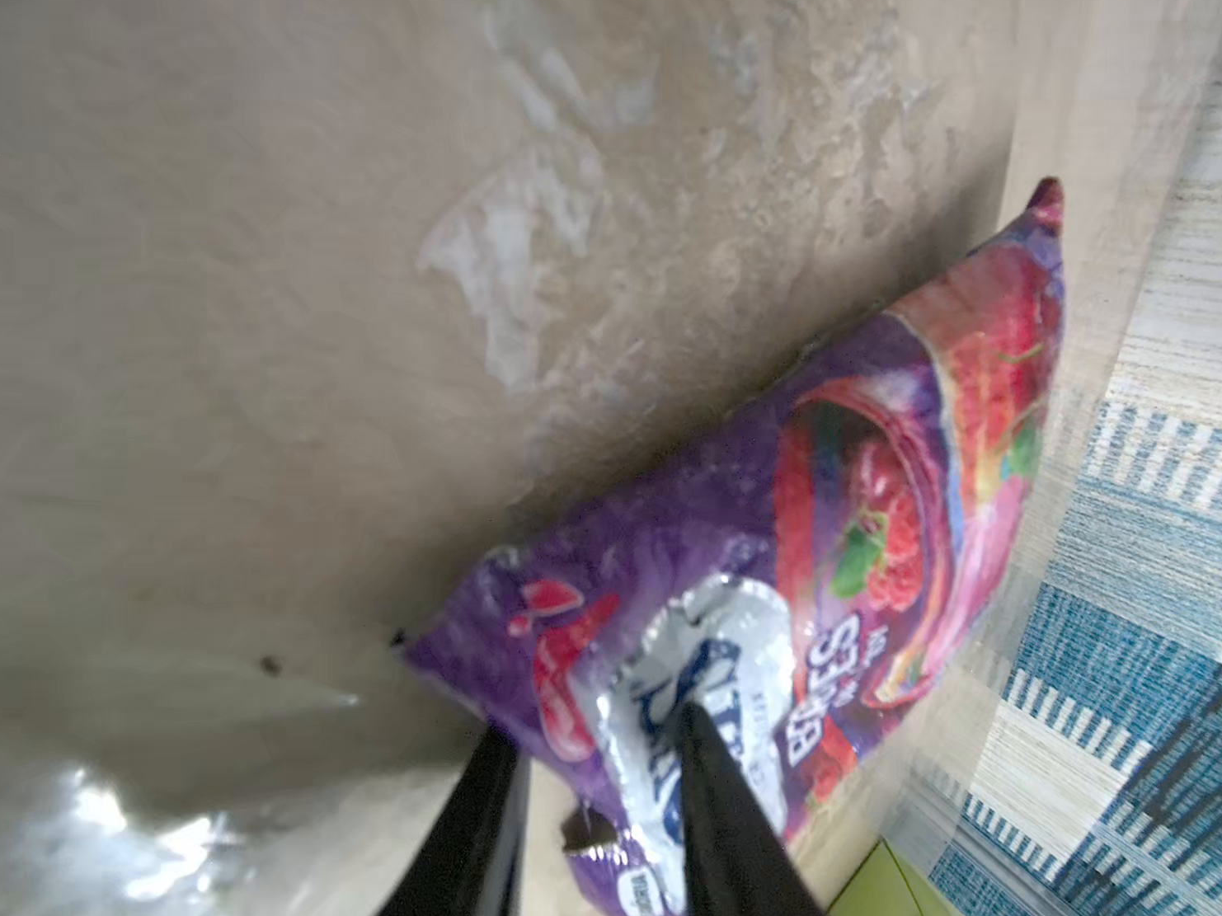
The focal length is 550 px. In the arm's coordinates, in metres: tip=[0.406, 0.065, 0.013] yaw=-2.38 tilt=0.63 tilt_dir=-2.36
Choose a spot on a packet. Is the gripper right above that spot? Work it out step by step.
Packet: at (780, 578)
Spot straight below the gripper: (594, 739)
Error right in the picture ≈ 0.024 m
Error up in the picture ≈ 0.031 m
Picture right, in the arm's axes = (cos(yaw), sin(yaw)) = (cos(-2.38), sin(-2.38)) = (-0.724, -0.690)
Picture up, in the arm's axes = (-sin(yaw), cos(yaw)) = (0.690, -0.724)
Move = error right × picture right + error up × picture up = 0.024 × (-0.724, -0.690) + 0.031 × (0.690, -0.724) = (0.004, -0.039) m
Target = tip + move = (0.406, 0.065) + (0.004, -0.039) = (0.410, 0.026) m
Distance to move = √(0.004² + (-0.039)²) = 0.039 m
Lined up (within 0.02 m)? 0.039 ≥ 0.02, so no
